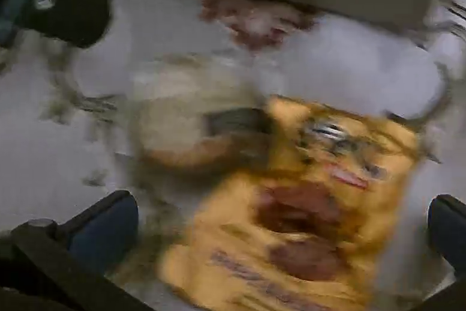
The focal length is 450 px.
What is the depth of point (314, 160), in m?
0.153
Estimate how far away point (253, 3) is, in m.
0.209
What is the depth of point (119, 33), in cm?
19.6
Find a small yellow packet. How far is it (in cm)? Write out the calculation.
Pixel: (286, 242)
Edges: (217, 187), (385, 244)
Span in the image = sqrt((385 - 217)^2 + (244 - 187)^2) = 177 px
Actual span ≈ 5.8 cm
Distance = focal length * actual span / span in the image = 450 * 5.8 / 177 = 14.7 cm
